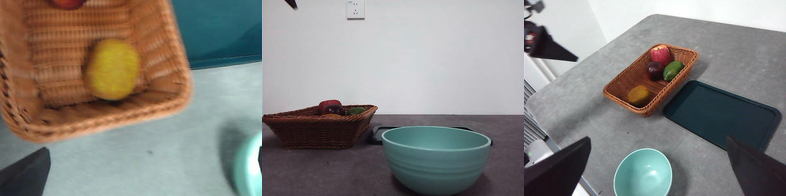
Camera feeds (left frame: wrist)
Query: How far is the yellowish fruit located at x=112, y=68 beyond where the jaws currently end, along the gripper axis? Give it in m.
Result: 0.182 metres
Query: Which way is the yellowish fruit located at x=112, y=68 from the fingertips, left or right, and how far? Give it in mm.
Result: left by 47 millimetres
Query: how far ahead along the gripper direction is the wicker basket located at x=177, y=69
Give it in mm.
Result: 210 millimetres
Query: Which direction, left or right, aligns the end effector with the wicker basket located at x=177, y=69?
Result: right
